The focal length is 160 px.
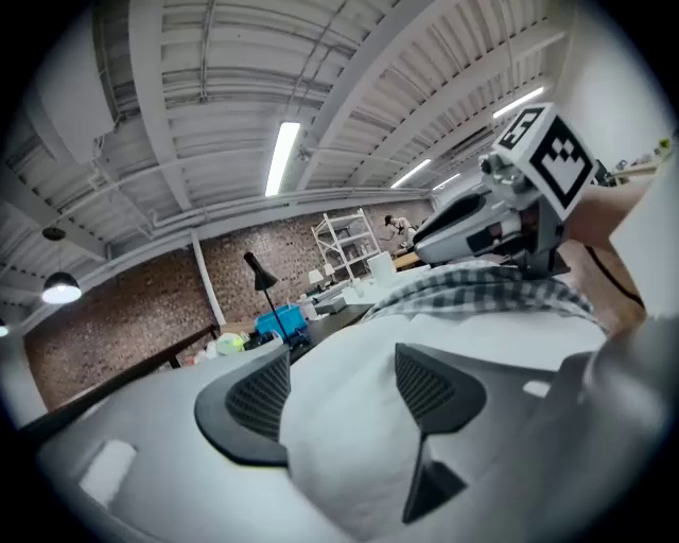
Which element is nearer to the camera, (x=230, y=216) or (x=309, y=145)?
(x=309, y=145)

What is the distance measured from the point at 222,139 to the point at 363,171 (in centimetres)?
272.8

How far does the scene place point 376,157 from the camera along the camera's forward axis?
2634mm

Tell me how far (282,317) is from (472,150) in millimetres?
5775

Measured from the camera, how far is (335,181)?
348.0cm

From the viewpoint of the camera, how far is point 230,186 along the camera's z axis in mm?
2108

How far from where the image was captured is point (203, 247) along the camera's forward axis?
83.53 inches

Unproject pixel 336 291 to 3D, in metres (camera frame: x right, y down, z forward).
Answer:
(-0.093, 0.351, 2.257)

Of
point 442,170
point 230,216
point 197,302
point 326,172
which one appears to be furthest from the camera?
point 442,170

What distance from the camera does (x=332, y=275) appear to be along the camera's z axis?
3031 millimetres

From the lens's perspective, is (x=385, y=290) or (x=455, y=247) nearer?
(x=455, y=247)

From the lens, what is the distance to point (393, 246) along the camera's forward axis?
425.3 cm

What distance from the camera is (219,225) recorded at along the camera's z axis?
2.29 metres

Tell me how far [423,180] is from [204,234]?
5737 mm

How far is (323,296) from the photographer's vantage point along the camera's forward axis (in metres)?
2.12

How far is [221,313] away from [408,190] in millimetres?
5395

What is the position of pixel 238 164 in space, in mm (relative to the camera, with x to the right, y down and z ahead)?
(-1496, -1449, 1812)

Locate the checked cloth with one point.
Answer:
(500, 285)
